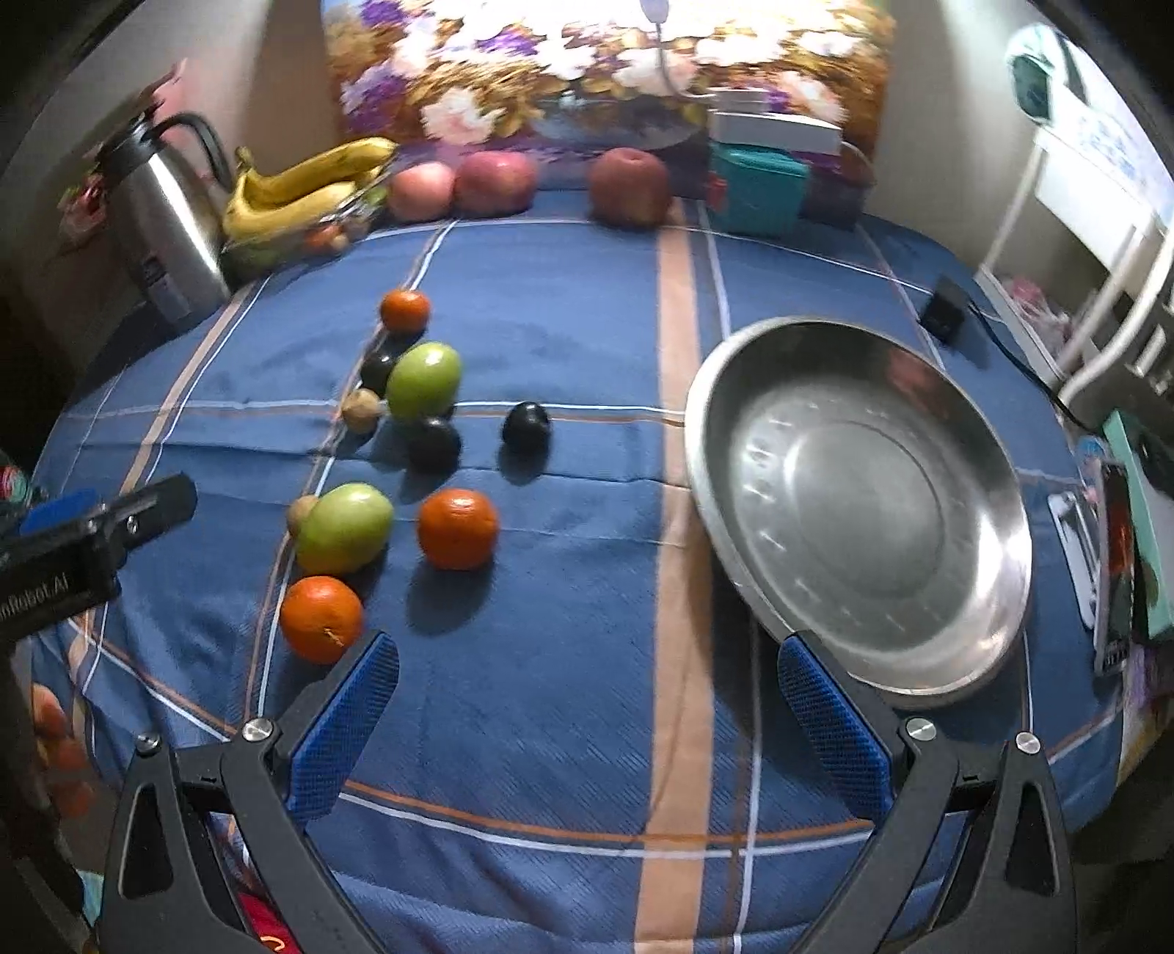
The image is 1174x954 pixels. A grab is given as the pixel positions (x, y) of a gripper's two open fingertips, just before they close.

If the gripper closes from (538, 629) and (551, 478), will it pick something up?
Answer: No

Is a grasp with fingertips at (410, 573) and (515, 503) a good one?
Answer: Yes

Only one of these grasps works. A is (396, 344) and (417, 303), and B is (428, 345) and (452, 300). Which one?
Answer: A

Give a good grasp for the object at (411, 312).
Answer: [[363, 323], [456, 324]]

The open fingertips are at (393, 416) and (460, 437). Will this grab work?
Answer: No

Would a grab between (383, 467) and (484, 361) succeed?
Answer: Yes

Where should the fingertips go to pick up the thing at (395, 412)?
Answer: [[378, 423], [478, 406]]

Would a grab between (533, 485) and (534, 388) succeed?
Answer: Yes

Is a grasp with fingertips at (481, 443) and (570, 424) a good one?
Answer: Yes

